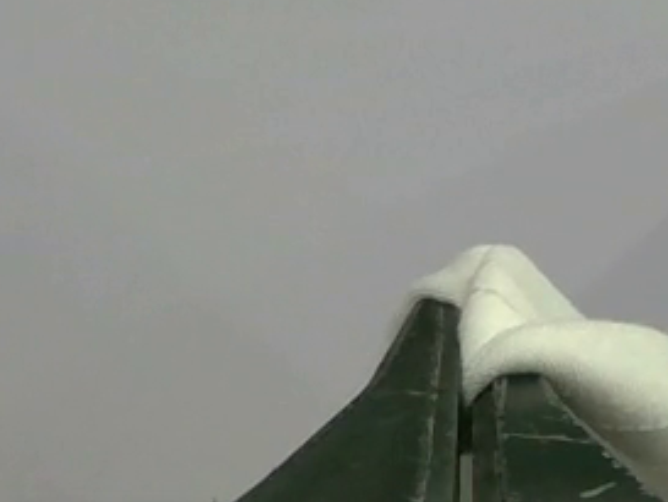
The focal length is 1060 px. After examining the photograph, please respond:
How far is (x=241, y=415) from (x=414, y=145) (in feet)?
0.840

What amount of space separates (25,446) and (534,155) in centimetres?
46.1

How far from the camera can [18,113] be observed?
761 millimetres

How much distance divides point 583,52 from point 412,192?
19.2 cm

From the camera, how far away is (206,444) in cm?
86.3

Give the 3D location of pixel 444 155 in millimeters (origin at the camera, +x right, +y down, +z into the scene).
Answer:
(93, -79, 865)

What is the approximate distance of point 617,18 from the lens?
881mm

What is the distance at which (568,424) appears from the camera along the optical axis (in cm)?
9.8

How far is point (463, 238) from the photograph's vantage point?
2.917 ft

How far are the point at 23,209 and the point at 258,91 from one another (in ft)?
0.614

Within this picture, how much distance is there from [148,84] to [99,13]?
2.35 inches

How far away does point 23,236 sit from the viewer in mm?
783

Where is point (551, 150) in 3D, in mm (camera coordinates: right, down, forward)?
(189, -87, 893)

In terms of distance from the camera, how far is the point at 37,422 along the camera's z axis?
2.687ft

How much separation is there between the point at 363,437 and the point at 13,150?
0.711 metres

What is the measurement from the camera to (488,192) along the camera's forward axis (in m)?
0.885

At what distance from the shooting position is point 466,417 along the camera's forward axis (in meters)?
0.108

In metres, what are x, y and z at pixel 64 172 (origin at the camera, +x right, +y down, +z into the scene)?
(-0.189, -0.057, 0.780)

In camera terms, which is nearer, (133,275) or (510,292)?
(510,292)
